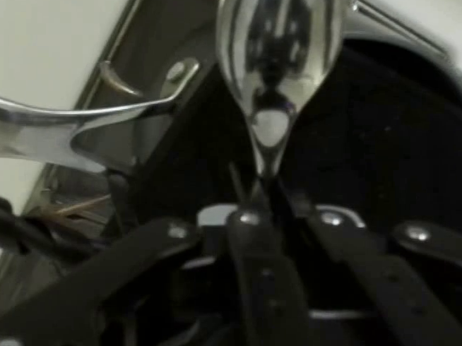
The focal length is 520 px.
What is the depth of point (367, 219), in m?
0.26
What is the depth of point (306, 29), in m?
0.14
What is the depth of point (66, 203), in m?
0.36
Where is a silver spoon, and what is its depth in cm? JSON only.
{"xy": [282, 3], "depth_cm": 13.3}
